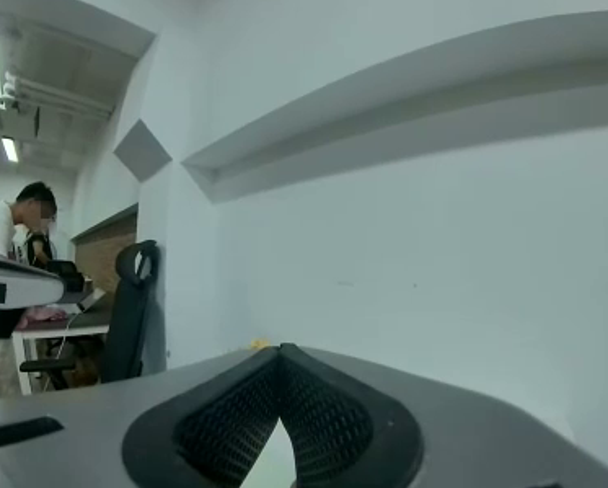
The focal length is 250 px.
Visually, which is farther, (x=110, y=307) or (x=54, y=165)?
(x=54, y=165)

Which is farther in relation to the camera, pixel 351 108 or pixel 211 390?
pixel 351 108

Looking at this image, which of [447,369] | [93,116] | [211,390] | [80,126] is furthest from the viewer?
[80,126]

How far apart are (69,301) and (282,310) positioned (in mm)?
1656

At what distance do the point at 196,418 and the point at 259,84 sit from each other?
72.9 cm

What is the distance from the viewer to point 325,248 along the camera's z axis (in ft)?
2.129

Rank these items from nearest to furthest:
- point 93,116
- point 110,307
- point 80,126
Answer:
point 110,307
point 93,116
point 80,126

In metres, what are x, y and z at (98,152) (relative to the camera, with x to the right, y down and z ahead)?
(-2.476, -1.086, 2.283)

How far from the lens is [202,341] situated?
0.884m

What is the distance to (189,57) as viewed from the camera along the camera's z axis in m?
0.857

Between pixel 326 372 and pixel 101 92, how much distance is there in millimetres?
3504

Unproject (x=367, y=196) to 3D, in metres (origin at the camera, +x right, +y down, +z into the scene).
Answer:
(0.155, -0.113, 0.584)

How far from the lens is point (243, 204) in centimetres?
84.2

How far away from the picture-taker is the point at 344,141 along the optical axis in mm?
621

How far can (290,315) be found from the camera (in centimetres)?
70.5

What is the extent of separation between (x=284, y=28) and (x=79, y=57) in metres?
2.714

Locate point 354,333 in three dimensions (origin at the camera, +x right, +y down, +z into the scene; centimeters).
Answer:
(12.5, 22.0, 59.0)

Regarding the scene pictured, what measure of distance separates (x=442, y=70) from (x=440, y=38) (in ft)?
0.299

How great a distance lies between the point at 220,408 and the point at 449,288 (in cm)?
51.9

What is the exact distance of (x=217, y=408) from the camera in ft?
0.227

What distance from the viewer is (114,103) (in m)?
2.095

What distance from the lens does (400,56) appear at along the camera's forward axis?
0.381m
